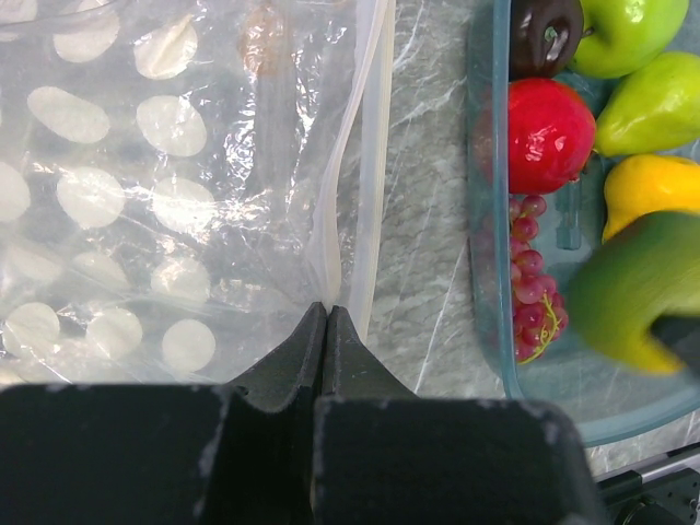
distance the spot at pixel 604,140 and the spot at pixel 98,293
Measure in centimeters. 38
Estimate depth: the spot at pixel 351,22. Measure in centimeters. 28
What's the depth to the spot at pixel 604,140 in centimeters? 33
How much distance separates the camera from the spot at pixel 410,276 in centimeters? 32
